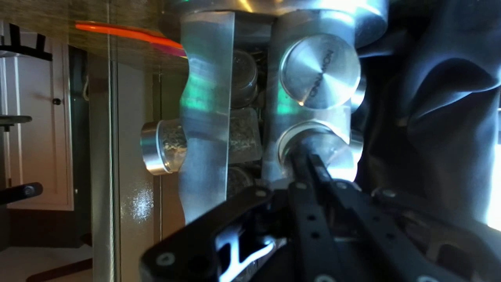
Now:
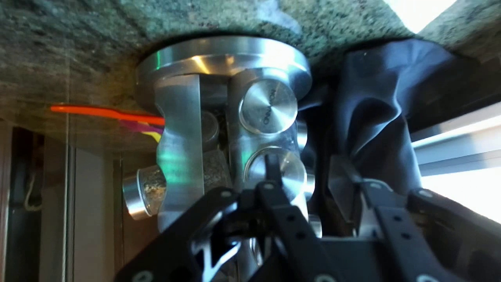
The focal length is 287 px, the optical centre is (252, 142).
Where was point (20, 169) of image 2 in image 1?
[77, 62]
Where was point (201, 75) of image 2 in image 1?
[238, 13]
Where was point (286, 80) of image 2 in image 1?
[351, 26]
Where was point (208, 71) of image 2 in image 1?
[248, 8]
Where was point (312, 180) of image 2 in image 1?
[358, 148]
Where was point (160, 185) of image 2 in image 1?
[181, 145]
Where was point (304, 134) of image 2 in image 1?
[362, 92]
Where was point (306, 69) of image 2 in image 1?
[381, 13]
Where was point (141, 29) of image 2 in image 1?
out of view
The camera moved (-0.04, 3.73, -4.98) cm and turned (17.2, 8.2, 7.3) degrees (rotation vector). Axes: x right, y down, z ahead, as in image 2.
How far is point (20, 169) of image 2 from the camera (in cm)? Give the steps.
Same point in image 1: (77, 62)
Lens distortion: small
With the camera's turn undone = (77, 62) rotated by (-17.2, -8.2, -7.3) degrees = (17, 174)
Shift in y = 174 − 169 = 5 px, too small to triangulate
Depth ≈ 297.2 cm
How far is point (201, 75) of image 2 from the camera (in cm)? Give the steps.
Same point in image 1: (238, 13)
Lens distortion: small
With the camera's turn undone = (238, 13) rotated by (-17.2, -8.2, -7.3) degrees = (189, 110)
Shift in y = 110 − 75 = 35 px
Pixels from centre = 110 − 142 = -32 px
Depth = (focal length × move down − pixels from centre × move ahead) / shift = (287 × 3.73 − (-32) × (-4.98)) / 35 = (1070.51 − 159.36) / 35 = 911.15 / 35 = 26.0 cm
